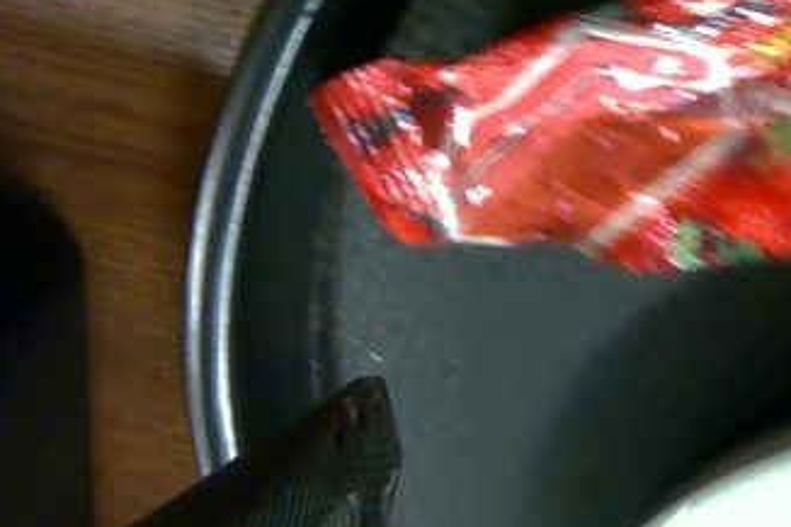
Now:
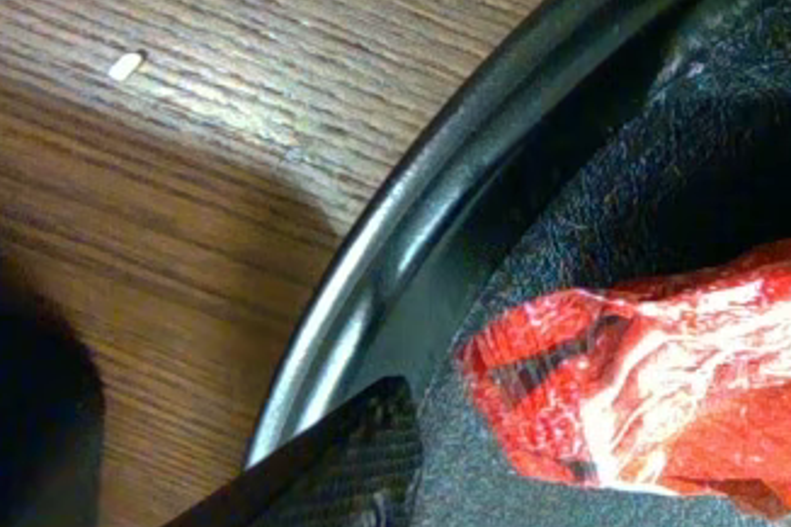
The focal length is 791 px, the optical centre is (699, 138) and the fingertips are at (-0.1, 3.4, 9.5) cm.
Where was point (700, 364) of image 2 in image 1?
[505, 134]
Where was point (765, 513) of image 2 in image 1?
[574, 244]
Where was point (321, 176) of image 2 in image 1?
[228, 50]
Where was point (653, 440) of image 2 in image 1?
[484, 200]
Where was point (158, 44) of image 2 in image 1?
out of view
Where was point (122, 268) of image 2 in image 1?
[87, 150]
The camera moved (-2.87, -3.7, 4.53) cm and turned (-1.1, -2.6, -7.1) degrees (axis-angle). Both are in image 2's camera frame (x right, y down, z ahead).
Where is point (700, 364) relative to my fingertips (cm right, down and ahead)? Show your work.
Same point in image 1: (505, 134)
Lens distortion: small
Without the rotation = (505, 134) rotated by (1.1, 2.6, 7.1) degrees = (545, 97)
Disparity in y = 97 - 364 = -267 px
Pixels from centre = 97 - 138 = -41 px
Depth = (focal length × move down - pixels from centre × move ahead) / disparity = (791 × (-3.7) - (-41) × 4.53) / (-267) = (-2926.7 - (-185.73)) / (-267) = -2740.97 / (-267) = 10.3 cm
Right of the camera = (x - centre x) × depth / focal length = (700 - 699) × 10.3 / 791 = 0.0 cm
Down from the camera = (y - centre y) × depth / focal length = (364 - 138) × 10.3 / 791 = 2.9 cm
Offset = (right, down, depth) - fingertips = (0.0, 2.9, 10.3) - (-0.1, 3.4, 9.5) = (0.1, -0.5, 0.8) cm
Would closing now pinch that exact spot? maybe
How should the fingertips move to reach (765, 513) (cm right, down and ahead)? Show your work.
Same point in image 1: (574, 244)
Lens distortion: small
Without the rotation = (574, 244) rotated by (1.1, 2.6, 7.1) degrees = (600, 214)
Disparity in y = 214 - 513 = -299 px
Pixels from centre = 214 - 138 = 76 px
Depth = (focal length × move down - pixels from centre × move ahead) / disparity = (791 × (-3.7) - 76 × 4.53) / (-299) = (-2926.7 - 344.28) / (-299) = -3270.98 / (-299) = 10.9 cm
Right of the camera = (x - centre x) × depth / focal length = (765 - 699) × 10.9 / 791 = 0.9 cm
Down from the camera = (y - centre y) × depth / focal length = (513 - 138) × 10.9 / 791 = 5.2 cm
Offset = (right, down, depth) - fingertips = (0.9, 5.2, 10.9) - (-0.1, 3.4, 9.5) = (1.0, 1.8, 1.4) cm
Would closing now pinch that exact spot? no
